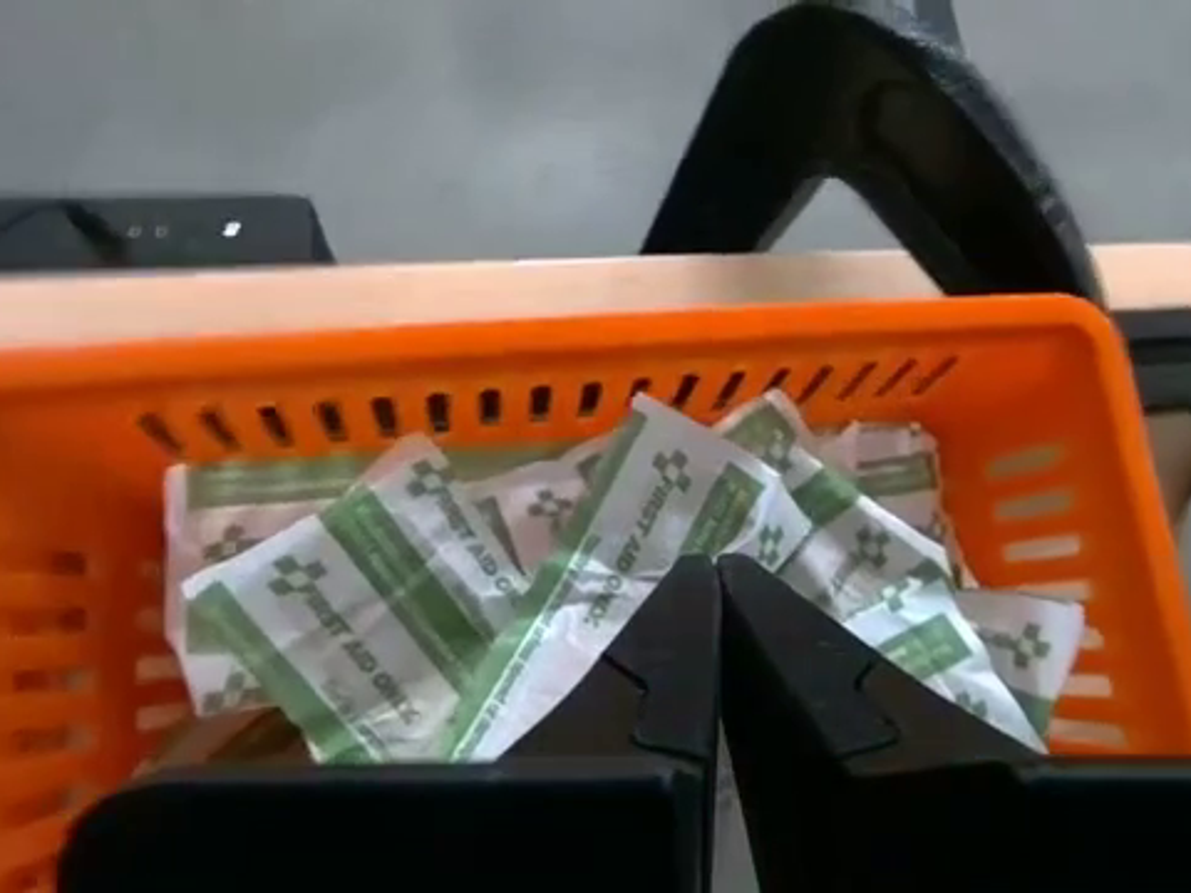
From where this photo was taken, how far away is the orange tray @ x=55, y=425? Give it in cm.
It's 8.9 centimeters away.
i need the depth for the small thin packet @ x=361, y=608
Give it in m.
0.102 meters, roughly.
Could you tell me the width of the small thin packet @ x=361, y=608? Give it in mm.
33 millimeters, roughly.
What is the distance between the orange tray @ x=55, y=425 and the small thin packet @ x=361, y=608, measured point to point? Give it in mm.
40 millimeters or so.
